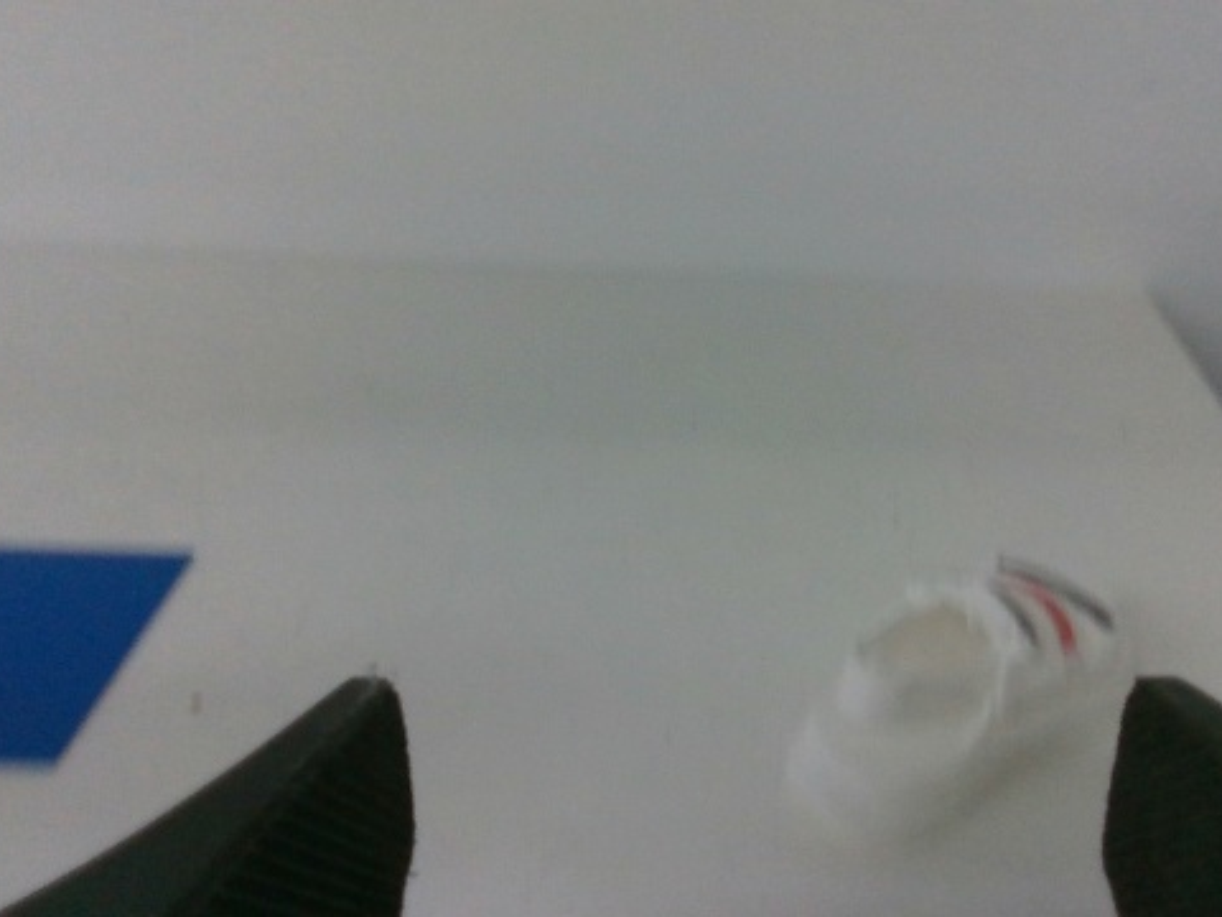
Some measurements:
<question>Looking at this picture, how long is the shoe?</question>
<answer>Best guess, 10.7 cm.</answer>
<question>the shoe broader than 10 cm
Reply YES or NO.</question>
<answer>NO</answer>
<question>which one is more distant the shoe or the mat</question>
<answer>That's the mat.</answer>
